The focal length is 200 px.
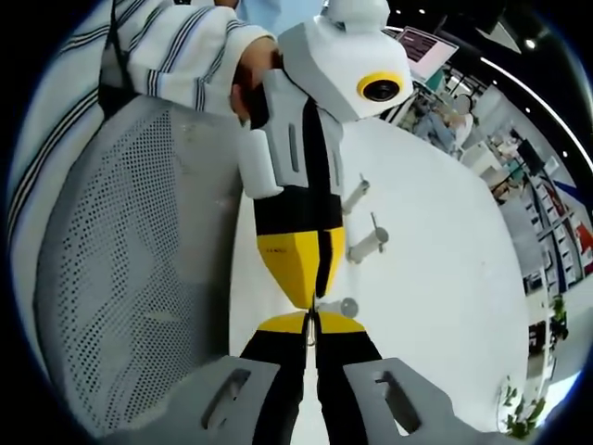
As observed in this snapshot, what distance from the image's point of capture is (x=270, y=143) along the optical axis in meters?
0.076

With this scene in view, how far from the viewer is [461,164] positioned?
2.182 feet

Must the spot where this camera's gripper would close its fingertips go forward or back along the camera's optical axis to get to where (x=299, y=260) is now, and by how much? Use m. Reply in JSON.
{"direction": "back", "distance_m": 0.033}

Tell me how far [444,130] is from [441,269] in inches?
78.87

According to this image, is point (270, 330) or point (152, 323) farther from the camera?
point (152, 323)

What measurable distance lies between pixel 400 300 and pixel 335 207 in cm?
20.1

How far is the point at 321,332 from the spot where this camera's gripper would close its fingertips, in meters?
0.045

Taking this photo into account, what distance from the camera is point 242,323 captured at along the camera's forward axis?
0.576ft

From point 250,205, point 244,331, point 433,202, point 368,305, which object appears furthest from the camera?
point 433,202

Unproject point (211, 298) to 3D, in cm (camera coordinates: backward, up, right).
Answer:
(-19.4, -8.3, -10.9)

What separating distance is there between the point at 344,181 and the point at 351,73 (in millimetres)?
252

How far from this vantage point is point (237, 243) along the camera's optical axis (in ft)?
0.712

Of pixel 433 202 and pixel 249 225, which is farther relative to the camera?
pixel 433 202

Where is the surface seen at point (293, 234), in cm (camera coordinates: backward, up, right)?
(-8.8, -0.4, -0.6)

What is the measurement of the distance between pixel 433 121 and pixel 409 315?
85.62 inches

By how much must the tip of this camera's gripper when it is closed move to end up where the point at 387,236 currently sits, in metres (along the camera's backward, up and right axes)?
(-0.077, 0.049, 0.085)

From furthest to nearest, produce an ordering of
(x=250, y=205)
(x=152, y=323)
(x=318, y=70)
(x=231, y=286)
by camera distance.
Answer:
(x=250, y=205), (x=231, y=286), (x=152, y=323), (x=318, y=70)

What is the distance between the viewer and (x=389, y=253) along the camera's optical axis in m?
0.275

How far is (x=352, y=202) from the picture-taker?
26.5 centimetres

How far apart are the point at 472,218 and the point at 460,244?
0.182m

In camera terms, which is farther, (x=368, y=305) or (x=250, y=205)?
(x=250, y=205)

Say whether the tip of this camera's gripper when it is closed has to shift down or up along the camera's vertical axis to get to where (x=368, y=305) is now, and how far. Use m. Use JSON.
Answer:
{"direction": "down", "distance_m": 0.040}

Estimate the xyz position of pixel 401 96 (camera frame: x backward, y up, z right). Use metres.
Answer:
(-0.090, 0.078, 0.058)

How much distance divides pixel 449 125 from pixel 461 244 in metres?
2.002

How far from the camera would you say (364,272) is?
0.811 feet

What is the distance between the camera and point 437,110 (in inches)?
66.31

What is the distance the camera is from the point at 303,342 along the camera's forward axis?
72mm
